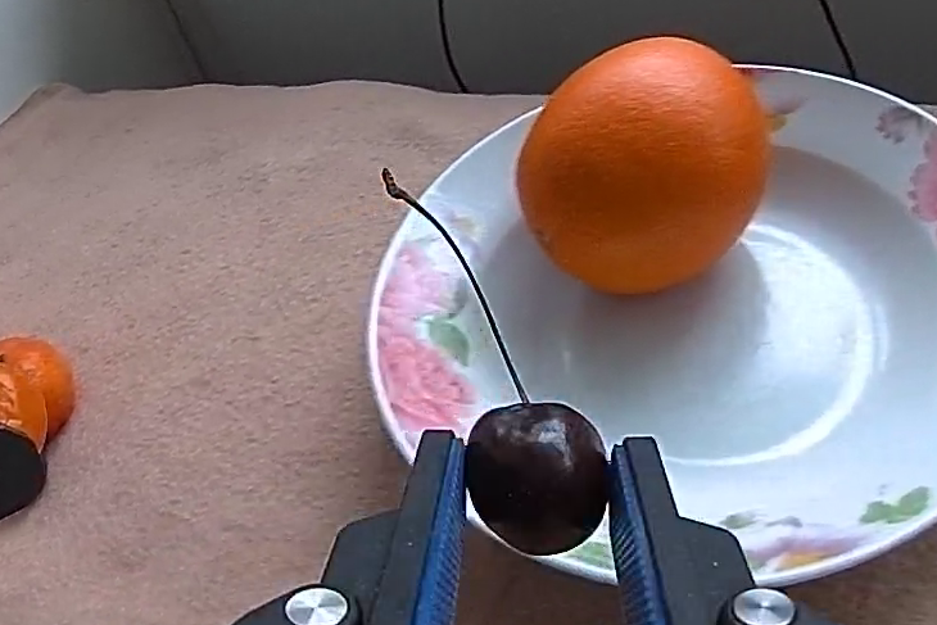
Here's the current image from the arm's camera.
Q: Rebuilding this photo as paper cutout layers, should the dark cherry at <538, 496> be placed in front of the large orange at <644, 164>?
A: yes
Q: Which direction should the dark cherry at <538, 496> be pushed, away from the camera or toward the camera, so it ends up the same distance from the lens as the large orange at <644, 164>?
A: away from the camera
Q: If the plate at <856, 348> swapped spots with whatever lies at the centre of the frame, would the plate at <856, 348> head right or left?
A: left
